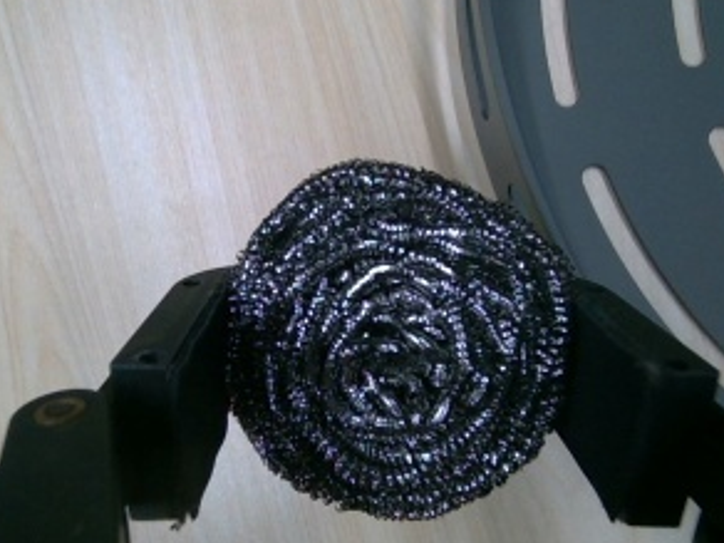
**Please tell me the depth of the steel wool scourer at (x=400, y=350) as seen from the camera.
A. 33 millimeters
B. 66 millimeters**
B

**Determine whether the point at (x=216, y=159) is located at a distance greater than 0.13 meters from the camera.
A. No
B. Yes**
B

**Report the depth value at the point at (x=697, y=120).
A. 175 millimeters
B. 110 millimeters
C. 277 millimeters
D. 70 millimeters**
A

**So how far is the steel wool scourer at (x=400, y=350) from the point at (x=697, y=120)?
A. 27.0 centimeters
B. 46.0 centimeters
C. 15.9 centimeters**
C

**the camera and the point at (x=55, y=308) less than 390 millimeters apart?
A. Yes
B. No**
A

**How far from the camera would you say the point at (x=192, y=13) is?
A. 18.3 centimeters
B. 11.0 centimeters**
A

